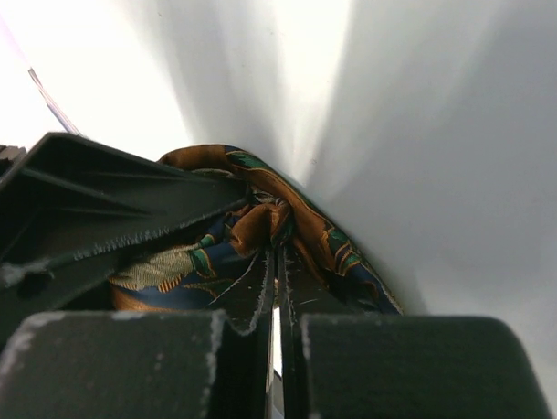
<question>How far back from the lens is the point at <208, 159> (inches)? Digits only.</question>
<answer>6.3</answer>
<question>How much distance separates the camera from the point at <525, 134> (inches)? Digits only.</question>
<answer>2.6</answer>
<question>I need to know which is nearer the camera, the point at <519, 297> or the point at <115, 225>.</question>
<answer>point at <519, 297></answer>
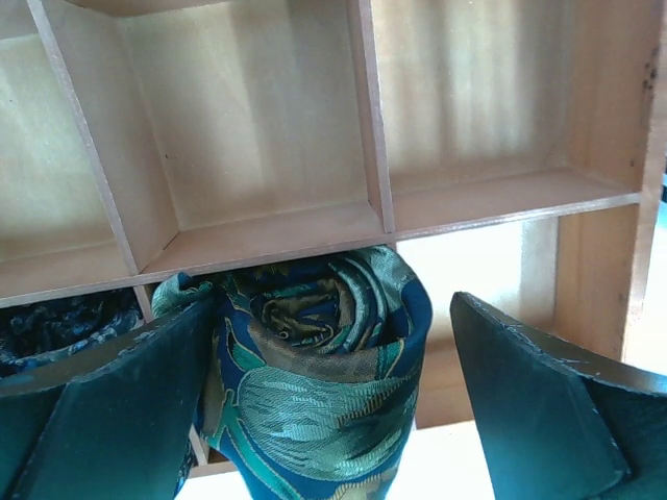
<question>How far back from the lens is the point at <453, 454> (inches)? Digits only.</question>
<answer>9.0</answer>
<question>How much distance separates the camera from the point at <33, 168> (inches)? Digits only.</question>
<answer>6.3</answer>
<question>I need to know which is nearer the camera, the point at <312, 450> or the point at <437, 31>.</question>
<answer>point at <312, 450></answer>
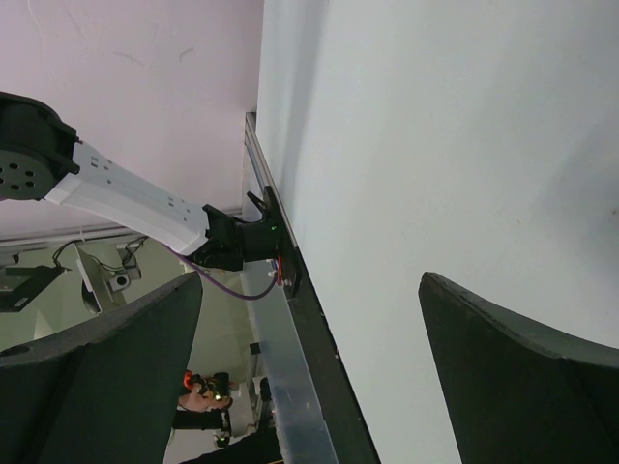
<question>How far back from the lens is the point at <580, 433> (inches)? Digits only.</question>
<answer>2.5</answer>
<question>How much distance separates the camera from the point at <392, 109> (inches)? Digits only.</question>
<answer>11.1</answer>
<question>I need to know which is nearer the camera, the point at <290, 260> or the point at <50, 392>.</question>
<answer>point at <50, 392></answer>
